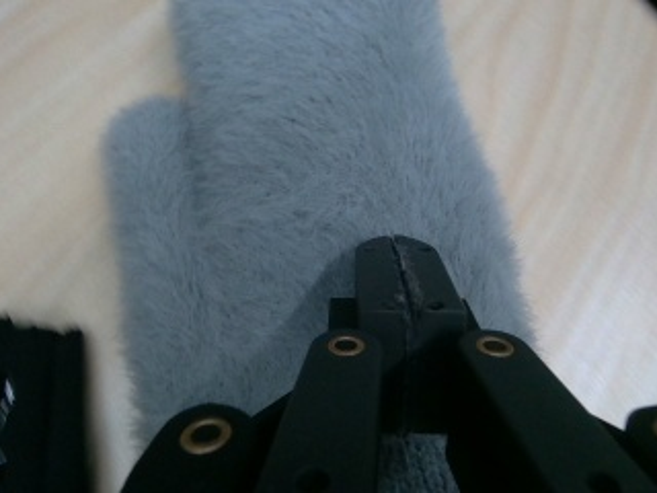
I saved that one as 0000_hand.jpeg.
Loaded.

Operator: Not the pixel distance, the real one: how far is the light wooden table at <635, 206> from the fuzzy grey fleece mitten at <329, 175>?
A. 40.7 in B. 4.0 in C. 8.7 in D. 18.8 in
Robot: B.
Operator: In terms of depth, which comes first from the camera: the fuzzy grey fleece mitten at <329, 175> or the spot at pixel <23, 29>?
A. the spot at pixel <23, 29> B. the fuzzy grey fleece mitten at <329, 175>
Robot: B.
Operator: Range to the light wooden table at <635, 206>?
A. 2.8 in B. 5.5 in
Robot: B.
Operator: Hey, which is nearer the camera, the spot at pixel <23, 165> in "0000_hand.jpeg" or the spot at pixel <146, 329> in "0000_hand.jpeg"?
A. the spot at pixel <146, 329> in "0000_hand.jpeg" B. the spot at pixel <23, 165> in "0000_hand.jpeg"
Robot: A.
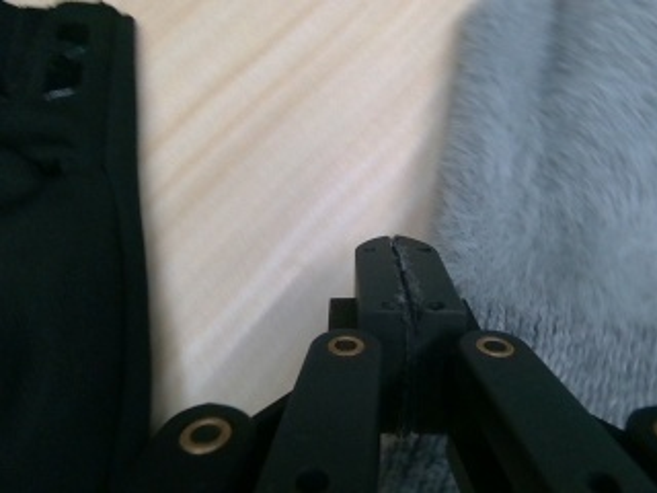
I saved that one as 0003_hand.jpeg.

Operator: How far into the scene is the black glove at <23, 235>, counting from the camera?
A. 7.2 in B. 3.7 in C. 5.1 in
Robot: C.
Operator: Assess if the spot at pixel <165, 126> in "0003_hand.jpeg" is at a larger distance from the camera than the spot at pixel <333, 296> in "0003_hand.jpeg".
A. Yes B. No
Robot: A.
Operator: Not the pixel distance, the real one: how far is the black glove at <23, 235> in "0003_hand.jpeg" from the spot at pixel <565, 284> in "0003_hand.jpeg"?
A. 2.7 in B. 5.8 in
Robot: B.
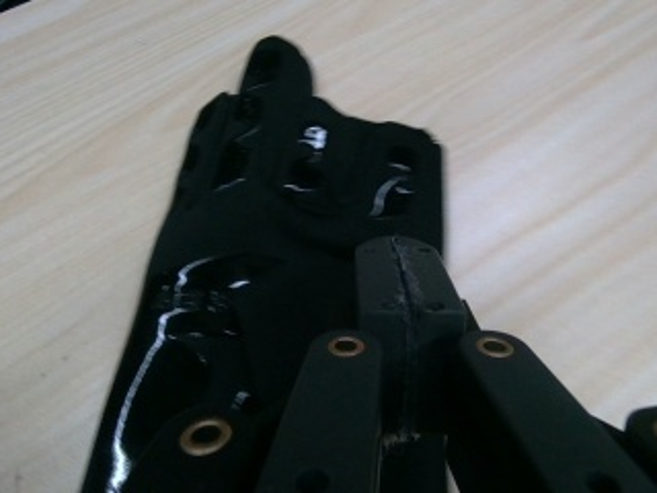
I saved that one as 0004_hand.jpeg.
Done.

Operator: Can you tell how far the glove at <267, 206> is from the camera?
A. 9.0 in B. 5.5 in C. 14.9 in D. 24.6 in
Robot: B.
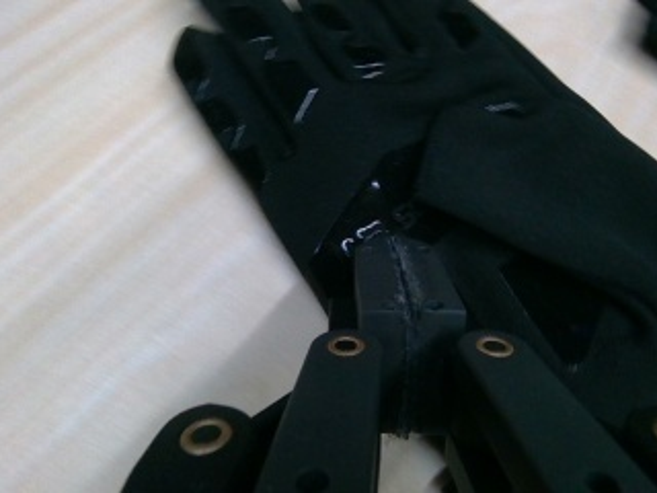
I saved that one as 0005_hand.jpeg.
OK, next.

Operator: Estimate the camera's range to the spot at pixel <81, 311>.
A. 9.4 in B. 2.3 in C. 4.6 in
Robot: C.
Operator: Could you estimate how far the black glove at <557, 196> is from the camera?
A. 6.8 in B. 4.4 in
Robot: B.
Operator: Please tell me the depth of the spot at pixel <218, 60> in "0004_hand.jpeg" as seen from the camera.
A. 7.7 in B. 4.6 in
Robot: A.
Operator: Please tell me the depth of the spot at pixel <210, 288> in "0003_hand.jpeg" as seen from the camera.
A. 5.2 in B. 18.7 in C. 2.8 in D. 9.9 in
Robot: A.
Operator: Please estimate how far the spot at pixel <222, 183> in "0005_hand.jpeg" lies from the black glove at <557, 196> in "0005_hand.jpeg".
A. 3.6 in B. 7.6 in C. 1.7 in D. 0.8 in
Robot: A.
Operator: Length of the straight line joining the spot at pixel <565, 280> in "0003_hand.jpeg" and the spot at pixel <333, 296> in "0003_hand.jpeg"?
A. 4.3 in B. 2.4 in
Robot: B.
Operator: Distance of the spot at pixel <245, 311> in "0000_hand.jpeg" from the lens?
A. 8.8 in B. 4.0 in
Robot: B.
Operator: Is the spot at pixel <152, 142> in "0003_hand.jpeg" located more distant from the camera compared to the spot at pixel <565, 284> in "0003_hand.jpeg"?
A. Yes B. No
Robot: A.
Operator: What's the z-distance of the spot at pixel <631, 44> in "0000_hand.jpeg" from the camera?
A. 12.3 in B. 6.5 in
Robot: B.
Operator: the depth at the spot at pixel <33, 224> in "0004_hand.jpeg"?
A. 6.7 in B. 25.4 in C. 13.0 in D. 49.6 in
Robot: A.
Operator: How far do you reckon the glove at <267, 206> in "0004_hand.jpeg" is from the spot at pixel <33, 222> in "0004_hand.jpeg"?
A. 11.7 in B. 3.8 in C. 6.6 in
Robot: B.
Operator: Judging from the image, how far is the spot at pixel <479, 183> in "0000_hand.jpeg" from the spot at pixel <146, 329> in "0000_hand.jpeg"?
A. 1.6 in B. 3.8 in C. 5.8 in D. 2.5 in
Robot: B.
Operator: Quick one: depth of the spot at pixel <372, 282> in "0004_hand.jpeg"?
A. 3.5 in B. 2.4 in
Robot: A.
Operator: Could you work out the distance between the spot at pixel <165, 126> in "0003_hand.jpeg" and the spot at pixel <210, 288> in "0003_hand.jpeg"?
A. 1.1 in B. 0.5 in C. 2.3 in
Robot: C.
